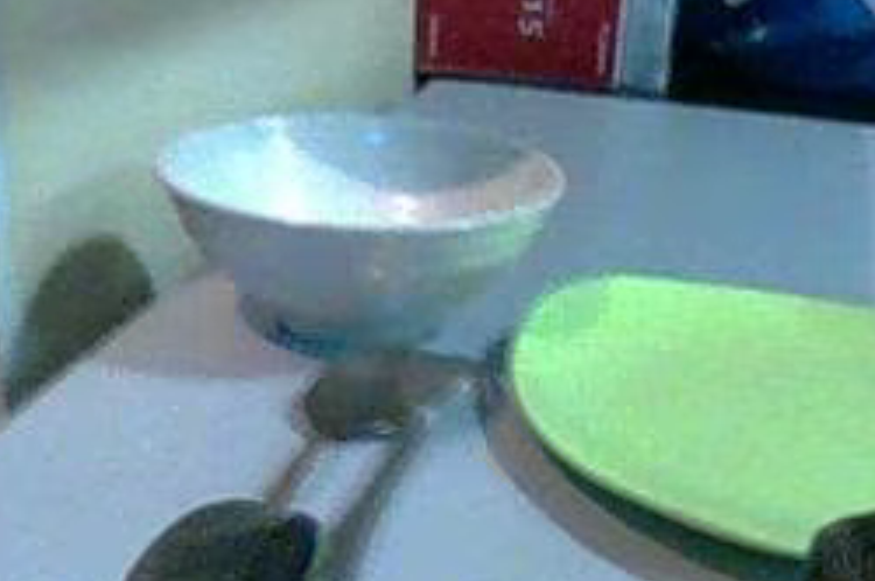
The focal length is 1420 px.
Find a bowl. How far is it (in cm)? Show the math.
Pixel: (330, 253)
Edges: (190, 231), (537, 231)
Size in pixels = 537 - 190 = 347 px
Real size ≈ 12.2 cm
Distance from the camera = focal length * real size / size in pixels = 1420 * 12.2 / 347 = 49.9 cm
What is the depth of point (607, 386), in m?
0.50
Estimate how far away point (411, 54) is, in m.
0.99
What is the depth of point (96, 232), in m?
0.59
